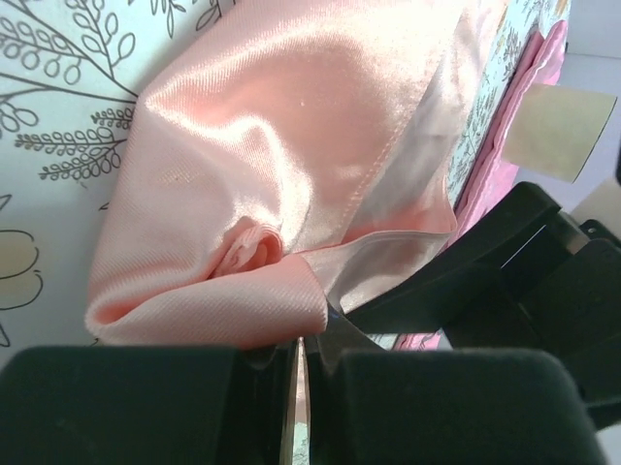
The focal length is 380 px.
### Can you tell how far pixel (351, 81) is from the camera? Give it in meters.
0.13 m

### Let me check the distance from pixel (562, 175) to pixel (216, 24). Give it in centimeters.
40 cm

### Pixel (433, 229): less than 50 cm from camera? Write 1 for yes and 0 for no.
1

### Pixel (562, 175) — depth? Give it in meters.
0.38 m

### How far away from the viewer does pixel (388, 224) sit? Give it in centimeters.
23 cm

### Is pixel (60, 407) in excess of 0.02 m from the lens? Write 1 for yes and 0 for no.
1

